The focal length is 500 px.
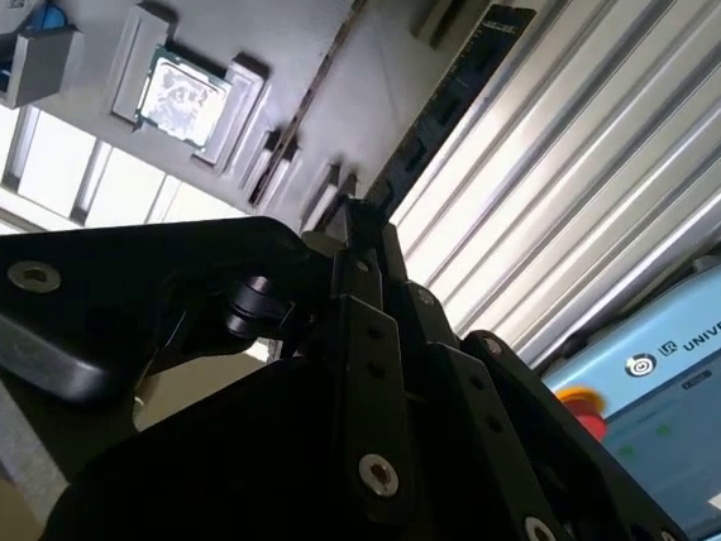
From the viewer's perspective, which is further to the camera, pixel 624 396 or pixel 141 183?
pixel 624 396

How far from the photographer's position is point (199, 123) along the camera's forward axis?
0.24m

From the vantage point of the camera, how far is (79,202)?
0.922 ft

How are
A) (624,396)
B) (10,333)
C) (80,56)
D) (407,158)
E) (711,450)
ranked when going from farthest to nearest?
1. (711,450)
2. (624,396)
3. (80,56)
4. (407,158)
5. (10,333)

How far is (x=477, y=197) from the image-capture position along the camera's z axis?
0.28 metres

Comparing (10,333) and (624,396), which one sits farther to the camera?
(624,396)

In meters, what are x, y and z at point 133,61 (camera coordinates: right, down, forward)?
(-0.105, -0.097, 0.225)

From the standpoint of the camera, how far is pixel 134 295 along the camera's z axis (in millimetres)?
77

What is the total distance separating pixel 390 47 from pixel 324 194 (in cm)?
7.6

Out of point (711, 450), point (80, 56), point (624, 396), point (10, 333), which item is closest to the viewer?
point (10, 333)

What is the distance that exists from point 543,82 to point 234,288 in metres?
0.21

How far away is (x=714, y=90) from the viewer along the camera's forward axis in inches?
9.68

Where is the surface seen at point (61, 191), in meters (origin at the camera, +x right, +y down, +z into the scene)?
(-0.170, -0.045, 0.276)

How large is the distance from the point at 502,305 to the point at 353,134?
14.4cm

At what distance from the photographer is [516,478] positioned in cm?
7.1

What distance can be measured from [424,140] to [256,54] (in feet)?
0.41

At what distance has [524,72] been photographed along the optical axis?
0.24 meters

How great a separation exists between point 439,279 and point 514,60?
129 millimetres

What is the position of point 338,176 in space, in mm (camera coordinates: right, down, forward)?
(-12, -49, 260)

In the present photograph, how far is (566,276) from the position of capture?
0.30 meters

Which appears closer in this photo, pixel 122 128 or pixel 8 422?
pixel 8 422

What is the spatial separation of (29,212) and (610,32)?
0.32 m

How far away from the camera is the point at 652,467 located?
0.35 metres
